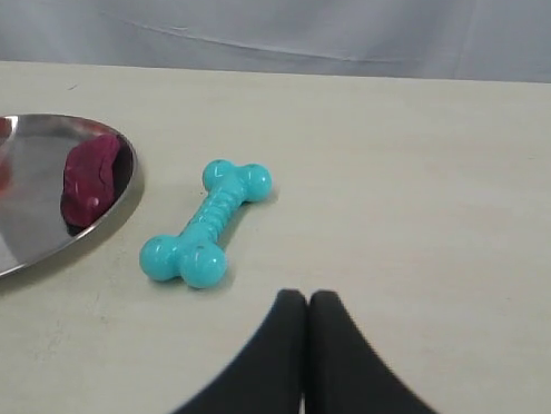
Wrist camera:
Operator: please estimate depth for the spot at column 503, row 102
A rough figure will do. Answer in a sentence.
Robot: In camera coordinates, the spot at column 503, row 102 has a depth of 61 cm.
Operator: Less than 50 cm between the lens and the spot at column 528, row 346? (yes/no)
Robot: Yes
Operator: How far away from the viewer does the spot at column 302, row 174 sit? A rough figure will do. Answer in a sentence.
Robot: The distance from the camera to the spot at column 302, row 174 is 50 cm.
Operator: Say how far the spot at column 503, row 102 is from the spot at column 210, row 377. A rough figure will do. Answer in a sentence.
Robot: Going straight from the spot at column 503, row 102 to the spot at column 210, row 377 covers 46 cm.
Operator: Would you say the spot at column 462, row 78 or the spot at column 186, row 293 is farther from the camera? Answer in a sentence.
Robot: Comparing the spot at column 186, row 293 and the spot at column 462, row 78, the more distant object is the spot at column 462, row 78.
Operator: Camera-to-spot at column 246, row 393 range? A rough figure will do. Answer in a sentence.
Robot: Relative to the camera, the spot at column 246, row 393 sits at a depth of 8 cm.
